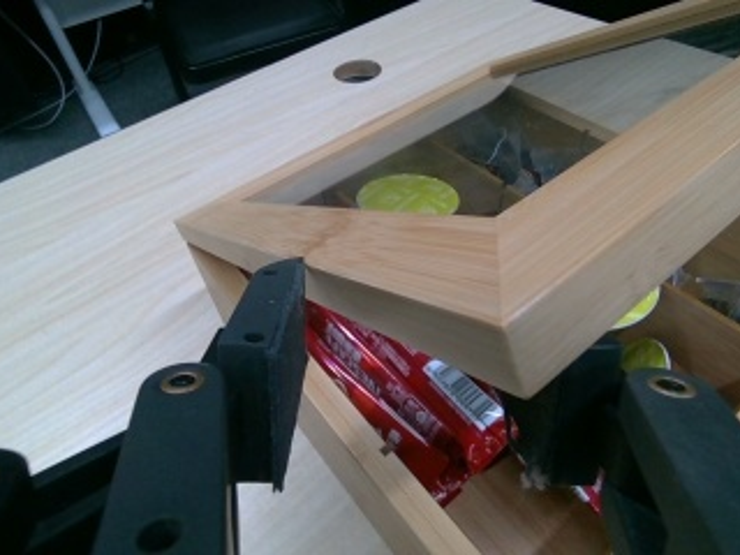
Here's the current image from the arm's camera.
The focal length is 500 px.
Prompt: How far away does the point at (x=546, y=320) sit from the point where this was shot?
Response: about 3.0 in

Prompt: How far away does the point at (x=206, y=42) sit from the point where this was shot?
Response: about 43.1 in

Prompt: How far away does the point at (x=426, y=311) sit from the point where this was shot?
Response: about 3.4 in

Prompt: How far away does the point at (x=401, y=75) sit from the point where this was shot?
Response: about 19.9 in

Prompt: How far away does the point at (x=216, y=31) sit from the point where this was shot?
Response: about 44.6 in

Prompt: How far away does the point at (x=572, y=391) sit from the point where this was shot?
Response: about 3.1 in

